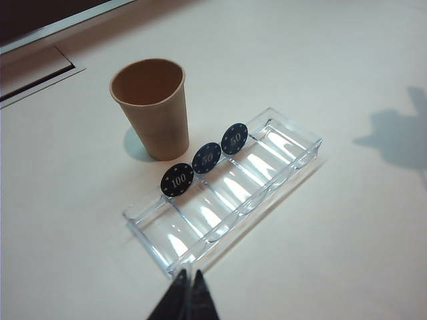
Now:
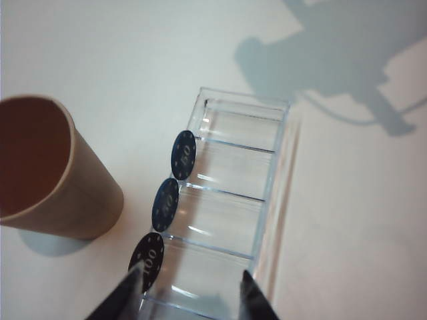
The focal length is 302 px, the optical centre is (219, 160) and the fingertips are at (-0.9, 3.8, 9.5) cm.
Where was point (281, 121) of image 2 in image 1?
[307, 149]
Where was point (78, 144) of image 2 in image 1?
[180, 91]
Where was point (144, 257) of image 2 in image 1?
[178, 174]
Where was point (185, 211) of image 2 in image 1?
[217, 172]
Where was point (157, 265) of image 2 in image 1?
[182, 188]
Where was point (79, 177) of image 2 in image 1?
[171, 108]
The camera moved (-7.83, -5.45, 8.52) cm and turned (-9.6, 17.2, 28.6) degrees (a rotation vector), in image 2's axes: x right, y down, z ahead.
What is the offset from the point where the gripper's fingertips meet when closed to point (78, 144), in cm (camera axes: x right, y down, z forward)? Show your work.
Same point in image 1: (180, 91)
Lens distortion: small
Corrected for the turn = (180, 91) rotated by (9.6, -17.2, -28.6) degrees = (32, 83)
Parallax in y = 83 - 144 = -61 px
Pixels from centre = 83 - 160 = -77 px
Depth = (focal length * move down - pixels from centre * move ahead) / parallax = (302 * (-5.45) - (-77) * 8.52) / (-61) = (-1645.9 - (-656.04)) / (-61) = -989.86 / (-61) = 16.2 cm
Right of the camera = (x - centre x) * depth / focal length = (78 - 219) * 16.2 / 302 = -7.6 cm
Down from the camera = (y - centre y) * depth / focal length = (144 - 160) * 16.2 / 302 = -0.9 cm
Offset = (right, down, depth) - fingertips = (-7.6, -0.9, 16.2) - (-0.9, 3.8, 9.5) = (-6.7, -4.7, 6.7) cm
Would the fingertips close on that exact spot? no
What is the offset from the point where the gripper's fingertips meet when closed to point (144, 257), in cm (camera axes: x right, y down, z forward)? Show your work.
Same point in image 1: (178, 174)
Lens distortion: small
Corrected for the turn = (178, 174) rotated by (9.6, -17.2, -28.6) degrees = (83, 167)
Parallax in y = 167 - 257 = -90 px
Pixels from centre = 167 - 160 = 7 px
Depth = (focal length * move down - pixels from centre * move ahead) / parallax = (302 * (-5.45) - 7 * 8.52) / (-90) = (-1645.9 - 59.64) / (-90) = -1705.54 / (-90) = 19.0 cm
Right of the camera = (x - centre x) * depth / focal length = (144 - 219) * 19.0 / 302 = -4.7 cm
Down from the camera = (y - centre y) * depth / focal length = (257 - 160) * 19.0 / 302 = 6.1 cm
Offset = (right, down, depth) - fingertips = (-4.7, 6.1, 19.0) - (-0.9, 3.8, 9.5) = (-3.8, 2.3, 9.5) cm
Would the fingertips close on that exact spot? no
